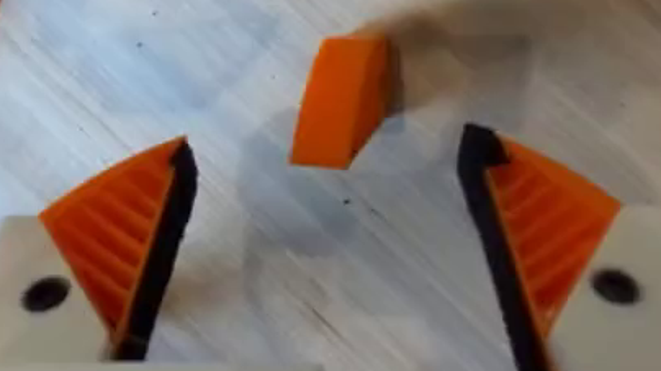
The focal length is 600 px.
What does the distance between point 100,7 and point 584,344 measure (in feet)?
0.884

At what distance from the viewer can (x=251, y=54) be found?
28.3cm

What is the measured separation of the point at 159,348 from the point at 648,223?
0.261 meters

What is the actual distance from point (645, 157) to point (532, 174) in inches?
4.60

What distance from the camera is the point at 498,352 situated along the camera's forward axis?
290 millimetres

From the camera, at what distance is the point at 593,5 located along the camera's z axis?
0.816 feet

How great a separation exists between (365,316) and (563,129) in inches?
5.02

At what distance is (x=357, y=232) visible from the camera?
29.2 cm

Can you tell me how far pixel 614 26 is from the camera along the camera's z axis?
0.816 feet

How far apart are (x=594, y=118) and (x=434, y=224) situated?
0.274 feet

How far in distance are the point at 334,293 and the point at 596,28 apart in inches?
6.67

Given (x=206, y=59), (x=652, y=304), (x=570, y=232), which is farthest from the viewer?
(x=206, y=59)

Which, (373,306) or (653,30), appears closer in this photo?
(653,30)

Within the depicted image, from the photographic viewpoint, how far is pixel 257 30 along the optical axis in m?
0.280

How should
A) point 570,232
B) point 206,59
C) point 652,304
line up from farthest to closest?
point 206,59
point 570,232
point 652,304

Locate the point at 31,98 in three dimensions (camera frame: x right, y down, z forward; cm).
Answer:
(-16.0, -4.7, 31.4)

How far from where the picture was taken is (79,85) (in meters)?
0.306

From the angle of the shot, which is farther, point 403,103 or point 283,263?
point 283,263

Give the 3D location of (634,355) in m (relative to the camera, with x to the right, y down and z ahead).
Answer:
(0.055, 0.030, 0.112)

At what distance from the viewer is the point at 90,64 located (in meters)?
0.302

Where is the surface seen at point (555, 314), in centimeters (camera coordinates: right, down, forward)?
(4.6, 2.6, 12.7)

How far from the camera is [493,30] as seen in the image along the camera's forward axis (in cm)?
25.9

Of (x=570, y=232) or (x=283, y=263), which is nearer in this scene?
(x=570, y=232)
